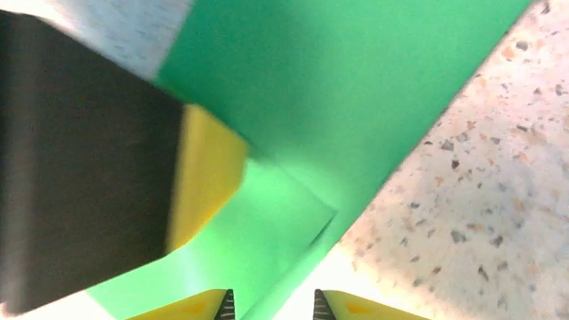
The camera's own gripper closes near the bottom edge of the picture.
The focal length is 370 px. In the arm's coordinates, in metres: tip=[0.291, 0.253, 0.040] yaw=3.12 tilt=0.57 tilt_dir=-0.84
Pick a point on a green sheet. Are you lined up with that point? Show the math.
Green sheet: at (328, 48)
Going straight down, the gripper lands at: (315, 265)
Gap right in the picture ~ 0.004 m
Gap up in the picture ~ 0.071 m
Picture right, in the arm's axes = (cos(yaw), sin(yaw)) = (cos(3.12), sin(3.12)) = (-1.000, 0.022)
Picture up, in the arm's axes = (-sin(yaw), cos(yaw)) = (-0.022, -1.000)
Move = gap right * picture right + gap up * picture up = 0.004 * (-1.000, 0.022) + 0.071 * (-0.022, -1.000) = (-0.006, -0.071) m
Target = tip + move = (0.291, 0.253) + (-0.006, -0.071) = (0.285, 0.182) m
Length of the move = sqrt((-0.006)**2 + (-0.071)**2) = 0.071 m
Lined up (within 0.02 m)? 0.071 >= 0.02, so no
